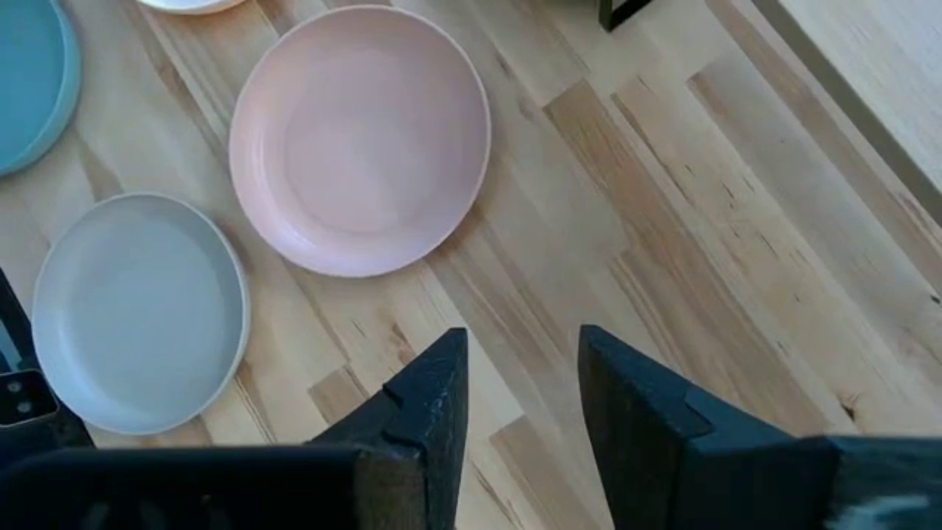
Query: From which side should air be blown at the white-grey plate near [142, 292] to move it away from the photo's middle, right or left? Answer in JSON.
Result: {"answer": "right"}
Query: If the left and right halves of the photo were swapped, would the white-grey plate near [142, 292] end up in the right half? Answer in JSON.
Result: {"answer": "yes"}
